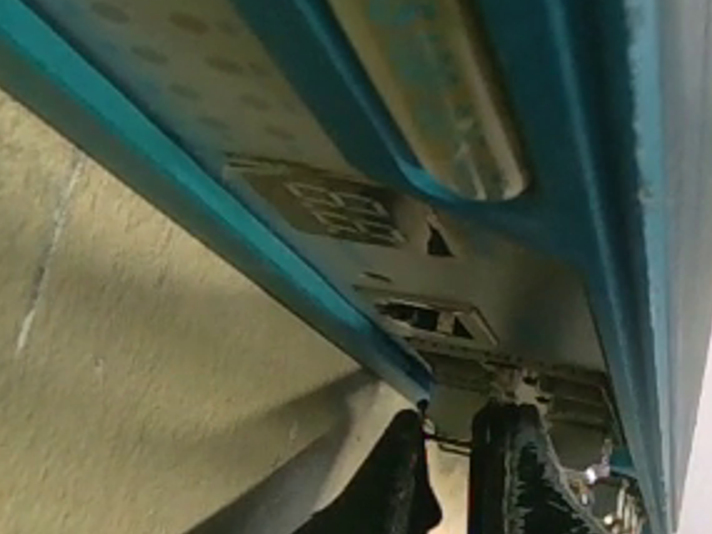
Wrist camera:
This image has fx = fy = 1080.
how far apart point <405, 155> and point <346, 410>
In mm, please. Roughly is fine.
95mm

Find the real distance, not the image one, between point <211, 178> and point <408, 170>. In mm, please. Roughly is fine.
32mm

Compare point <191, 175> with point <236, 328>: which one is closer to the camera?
Point <191, 175>

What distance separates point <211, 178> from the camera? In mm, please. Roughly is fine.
92mm

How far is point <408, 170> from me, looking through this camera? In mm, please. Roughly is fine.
63mm

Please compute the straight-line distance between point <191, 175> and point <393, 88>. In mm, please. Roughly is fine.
40mm

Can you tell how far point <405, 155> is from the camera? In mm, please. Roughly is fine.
61mm

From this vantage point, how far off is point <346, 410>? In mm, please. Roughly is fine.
153mm

